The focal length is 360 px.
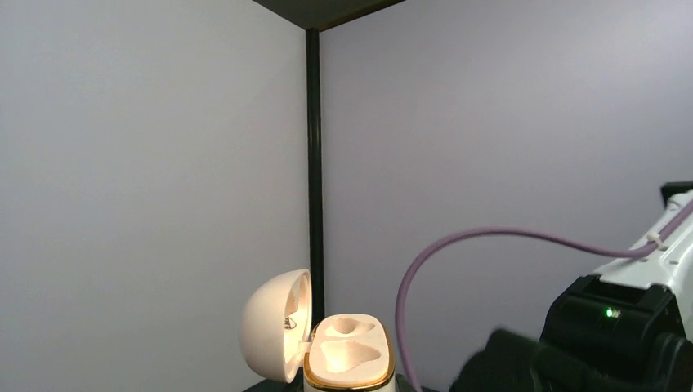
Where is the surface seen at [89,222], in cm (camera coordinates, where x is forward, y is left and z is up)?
(55.8, 41.3, -3.8)

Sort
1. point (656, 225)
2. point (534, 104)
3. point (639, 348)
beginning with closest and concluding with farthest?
point (639, 348), point (656, 225), point (534, 104)

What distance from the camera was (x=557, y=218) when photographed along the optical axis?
26.28 inches

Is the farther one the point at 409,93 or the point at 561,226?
the point at 409,93

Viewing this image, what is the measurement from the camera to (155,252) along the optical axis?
0.65 m

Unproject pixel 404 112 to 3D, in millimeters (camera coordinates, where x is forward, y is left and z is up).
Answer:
(848, -132, 206)

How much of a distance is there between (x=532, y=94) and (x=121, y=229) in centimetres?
79.1

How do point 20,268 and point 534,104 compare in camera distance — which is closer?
point 20,268

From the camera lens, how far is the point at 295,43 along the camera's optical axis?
947 mm

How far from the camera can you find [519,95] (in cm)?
70.4

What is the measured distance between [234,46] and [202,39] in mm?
82

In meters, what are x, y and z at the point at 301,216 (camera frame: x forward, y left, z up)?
(0.970, 0.130, -0.047)

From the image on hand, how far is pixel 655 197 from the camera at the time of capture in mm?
585

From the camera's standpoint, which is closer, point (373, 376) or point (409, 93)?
point (373, 376)

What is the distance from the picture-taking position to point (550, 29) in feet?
2.21

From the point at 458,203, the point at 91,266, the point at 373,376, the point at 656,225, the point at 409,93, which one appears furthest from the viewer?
the point at 409,93

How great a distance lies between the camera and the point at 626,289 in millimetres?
262

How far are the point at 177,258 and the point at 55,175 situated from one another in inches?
9.47

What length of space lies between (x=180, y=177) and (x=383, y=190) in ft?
1.50

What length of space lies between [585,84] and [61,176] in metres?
0.89

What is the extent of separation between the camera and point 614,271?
0.935ft

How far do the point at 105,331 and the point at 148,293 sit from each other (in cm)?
8.4

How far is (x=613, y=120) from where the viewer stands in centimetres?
61.8
